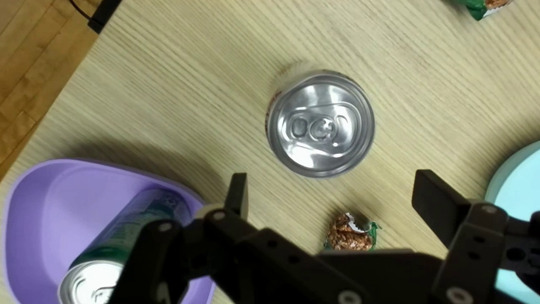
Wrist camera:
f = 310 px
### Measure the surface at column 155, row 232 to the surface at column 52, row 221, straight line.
about 9.8 in

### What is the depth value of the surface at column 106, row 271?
about 7.0 in

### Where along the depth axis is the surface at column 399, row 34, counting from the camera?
about 9.3 in

